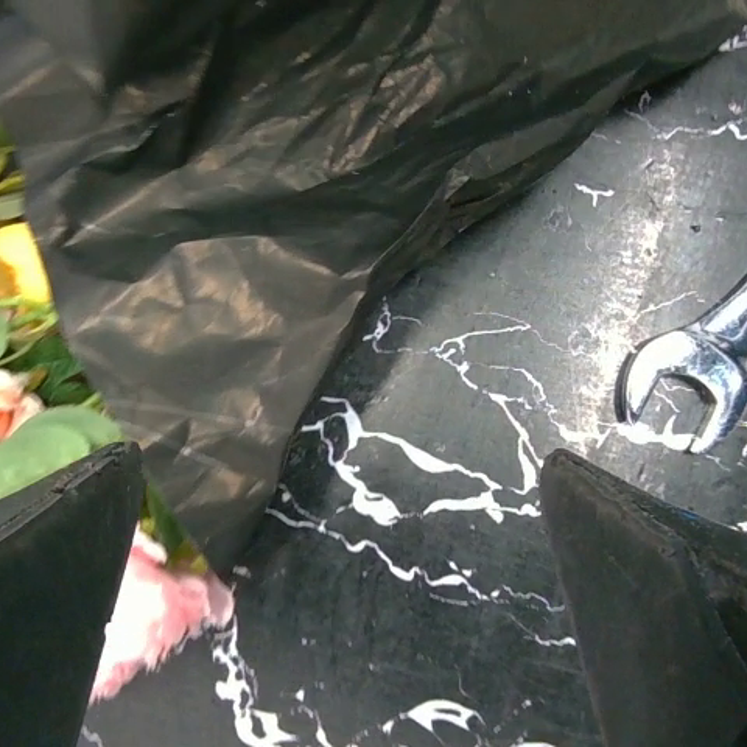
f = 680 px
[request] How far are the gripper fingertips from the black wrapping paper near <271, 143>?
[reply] 15.0 centimeters
